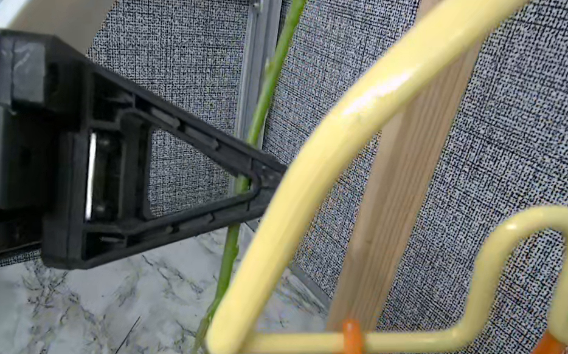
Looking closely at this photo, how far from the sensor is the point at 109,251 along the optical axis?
5.72 inches

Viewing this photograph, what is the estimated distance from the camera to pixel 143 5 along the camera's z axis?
63.5 centimetres

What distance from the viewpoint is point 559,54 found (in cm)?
38.7

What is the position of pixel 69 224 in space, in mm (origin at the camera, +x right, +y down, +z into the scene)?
(-74, 16, 139)

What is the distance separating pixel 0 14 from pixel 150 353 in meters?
0.451

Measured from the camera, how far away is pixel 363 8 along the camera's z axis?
58.3cm

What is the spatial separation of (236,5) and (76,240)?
25.17 inches

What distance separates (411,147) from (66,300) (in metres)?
0.507

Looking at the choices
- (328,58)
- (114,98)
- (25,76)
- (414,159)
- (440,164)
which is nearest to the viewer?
(25,76)

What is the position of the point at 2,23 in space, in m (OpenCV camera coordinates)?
(-0.094, -0.047, 0.142)

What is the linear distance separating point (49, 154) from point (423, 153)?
24.3cm

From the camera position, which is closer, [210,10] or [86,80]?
[86,80]

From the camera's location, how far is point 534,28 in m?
0.404

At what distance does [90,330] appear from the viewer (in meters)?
0.516

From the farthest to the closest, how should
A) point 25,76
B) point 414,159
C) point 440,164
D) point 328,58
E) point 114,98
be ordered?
point 328,58 > point 440,164 > point 414,159 > point 114,98 > point 25,76

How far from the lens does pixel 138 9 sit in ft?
2.080

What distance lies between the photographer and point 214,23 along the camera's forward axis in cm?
70.4

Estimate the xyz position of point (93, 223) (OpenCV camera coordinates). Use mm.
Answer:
(-67, 16, 140)

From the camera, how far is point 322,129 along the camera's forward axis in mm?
68

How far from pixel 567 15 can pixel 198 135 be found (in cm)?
37.7

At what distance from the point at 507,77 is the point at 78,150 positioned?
42.0 cm

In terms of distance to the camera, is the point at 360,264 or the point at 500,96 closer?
the point at 360,264

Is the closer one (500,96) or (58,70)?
(58,70)
